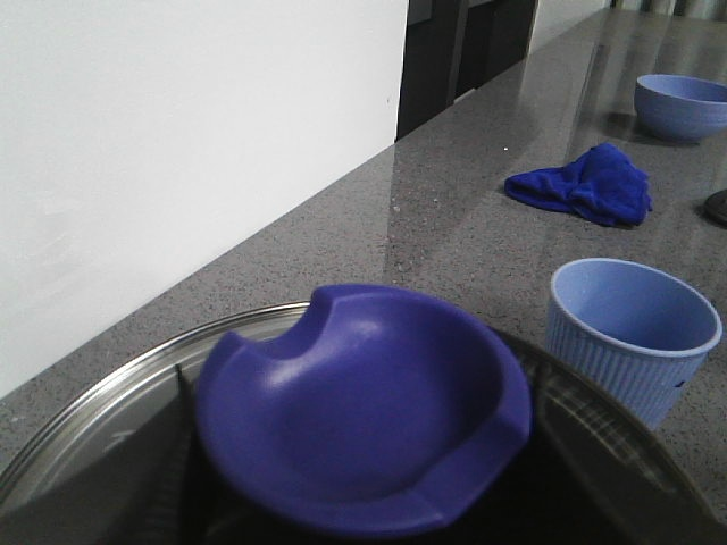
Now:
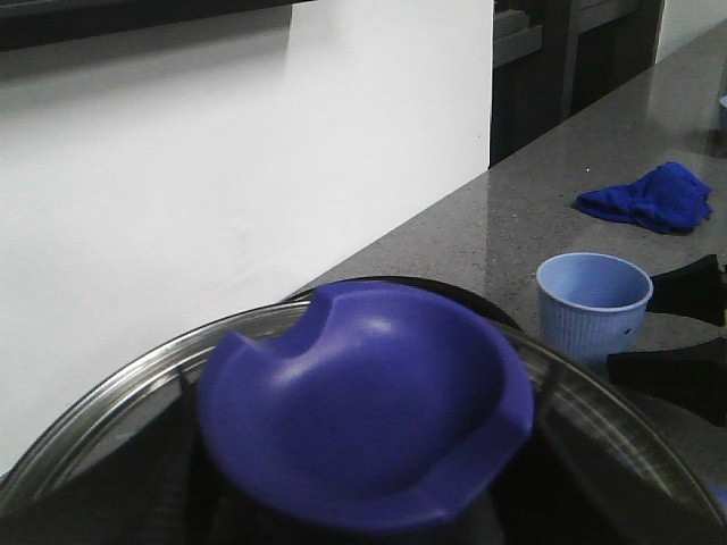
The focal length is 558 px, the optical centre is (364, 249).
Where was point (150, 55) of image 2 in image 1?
out of view
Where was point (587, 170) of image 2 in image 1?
[506, 150]
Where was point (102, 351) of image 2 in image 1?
out of view
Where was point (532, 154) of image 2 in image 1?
[442, 129]
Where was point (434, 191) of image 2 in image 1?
[336, 165]
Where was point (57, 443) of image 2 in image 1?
moved
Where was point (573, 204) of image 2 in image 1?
[500, 188]
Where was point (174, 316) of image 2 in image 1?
out of view
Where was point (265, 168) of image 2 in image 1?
[92, 112]
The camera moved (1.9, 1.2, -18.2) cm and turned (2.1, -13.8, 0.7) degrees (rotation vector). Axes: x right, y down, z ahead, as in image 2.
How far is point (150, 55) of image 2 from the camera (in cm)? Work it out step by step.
In image 1: out of view, so can't triangulate
Depth by eye: about 44.1 cm
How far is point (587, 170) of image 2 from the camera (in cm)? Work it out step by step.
In image 1: (506, 150)
Lens distortion: small
With the camera's turn undone = (506, 150) rotated by (-2.1, 13.8, -0.7) degrees = (659, 160)
Parallax in x = 659 - 587 = 72 px
Pixels from centre = 659 - 364 = 295 px
Depth = (focal length * move right - pixels from centre * move ahead) / parallax = (558 * 1.9 - 295 * (-18.2)) / 72 = (1060.2 - (-5369)) / 72 = 6429.2 / 72 = 89.3 cm
